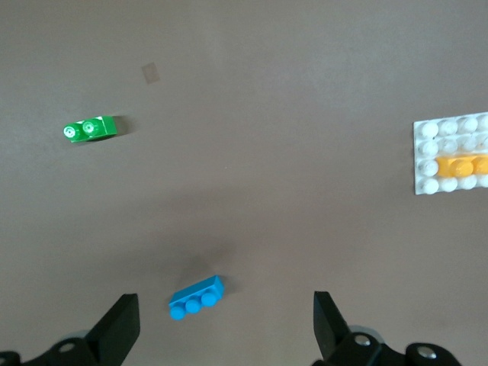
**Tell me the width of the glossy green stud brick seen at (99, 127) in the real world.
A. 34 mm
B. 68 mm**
A. 34 mm

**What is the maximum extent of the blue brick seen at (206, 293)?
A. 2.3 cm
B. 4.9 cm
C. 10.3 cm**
C. 10.3 cm

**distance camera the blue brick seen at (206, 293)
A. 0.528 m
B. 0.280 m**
A. 0.528 m

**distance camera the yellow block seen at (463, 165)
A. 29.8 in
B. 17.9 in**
B. 17.9 in

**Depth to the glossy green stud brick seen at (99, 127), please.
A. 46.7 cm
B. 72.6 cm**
A. 46.7 cm

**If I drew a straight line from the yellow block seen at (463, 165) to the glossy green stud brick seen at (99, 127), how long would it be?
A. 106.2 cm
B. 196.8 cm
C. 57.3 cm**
C. 57.3 cm

